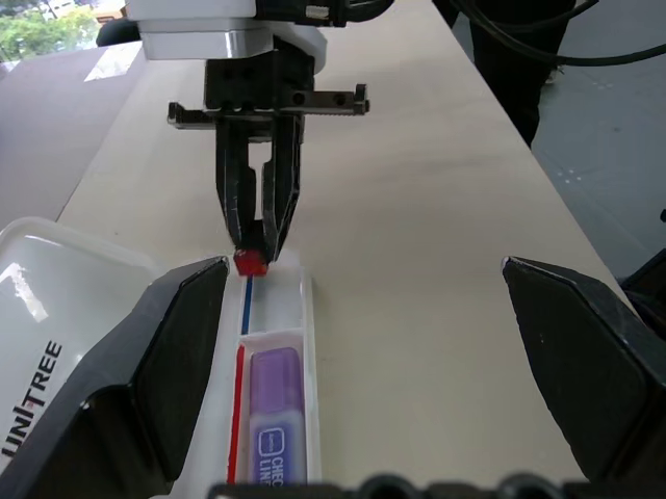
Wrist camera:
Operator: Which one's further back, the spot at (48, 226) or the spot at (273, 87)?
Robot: the spot at (48, 226)
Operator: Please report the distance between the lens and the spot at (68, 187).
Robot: 38.6cm
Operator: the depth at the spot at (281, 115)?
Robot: 20.0cm
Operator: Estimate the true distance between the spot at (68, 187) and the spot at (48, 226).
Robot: 19.1cm
